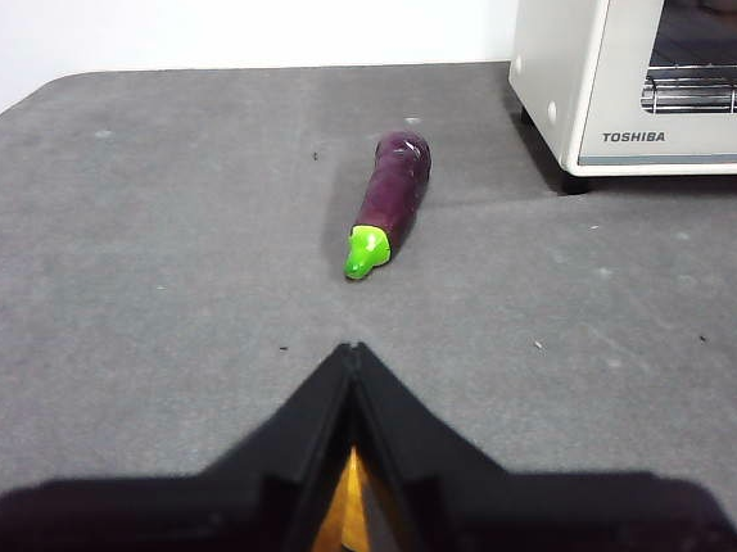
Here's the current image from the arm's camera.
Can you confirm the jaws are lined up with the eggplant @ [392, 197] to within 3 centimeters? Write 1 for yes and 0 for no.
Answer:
0
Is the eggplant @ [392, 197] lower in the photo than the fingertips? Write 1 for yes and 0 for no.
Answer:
0
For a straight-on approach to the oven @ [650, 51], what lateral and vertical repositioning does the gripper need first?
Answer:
18.5 centimeters right, then 5.6 centimeters up
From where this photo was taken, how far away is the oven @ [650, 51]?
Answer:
about 36.5 centimeters
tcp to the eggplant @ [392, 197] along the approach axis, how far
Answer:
about 26.8 centimeters
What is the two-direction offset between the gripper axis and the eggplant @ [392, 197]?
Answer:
2.6 centimeters right, then 3.5 centimeters down
